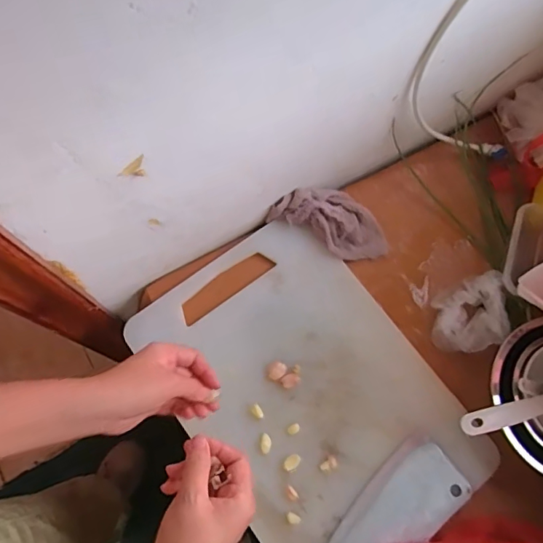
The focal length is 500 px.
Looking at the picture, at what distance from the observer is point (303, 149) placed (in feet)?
1.705

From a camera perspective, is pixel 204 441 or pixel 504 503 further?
pixel 504 503

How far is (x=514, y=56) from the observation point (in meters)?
0.591

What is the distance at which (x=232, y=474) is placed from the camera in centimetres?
40.1

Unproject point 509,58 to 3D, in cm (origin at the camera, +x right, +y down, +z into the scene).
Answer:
(28.3, -25.3, 59.2)

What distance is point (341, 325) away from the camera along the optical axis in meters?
0.597

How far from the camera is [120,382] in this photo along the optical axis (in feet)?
1.364

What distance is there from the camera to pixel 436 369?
23.33 inches

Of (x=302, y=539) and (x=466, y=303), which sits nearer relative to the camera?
(x=302, y=539)

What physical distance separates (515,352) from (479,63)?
1.069ft

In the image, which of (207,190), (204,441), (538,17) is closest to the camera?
(204,441)

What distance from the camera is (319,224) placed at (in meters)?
0.612

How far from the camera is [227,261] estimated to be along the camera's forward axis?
623 mm

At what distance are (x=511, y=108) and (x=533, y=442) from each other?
42.6 cm

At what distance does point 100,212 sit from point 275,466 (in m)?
0.324

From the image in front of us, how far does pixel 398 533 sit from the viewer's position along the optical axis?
52.6cm

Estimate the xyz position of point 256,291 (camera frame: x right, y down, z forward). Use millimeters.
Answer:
(-18, 24, 609)

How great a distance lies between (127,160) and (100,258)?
0.144m

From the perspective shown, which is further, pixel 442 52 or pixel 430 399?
pixel 430 399

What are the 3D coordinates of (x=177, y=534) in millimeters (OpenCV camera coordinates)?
(-67, 188, 357)

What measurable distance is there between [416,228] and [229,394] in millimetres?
331

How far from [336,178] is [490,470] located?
0.385m

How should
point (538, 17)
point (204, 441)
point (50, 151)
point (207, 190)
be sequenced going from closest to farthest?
point (50, 151) < point (204, 441) < point (207, 190) < point (538, 17)
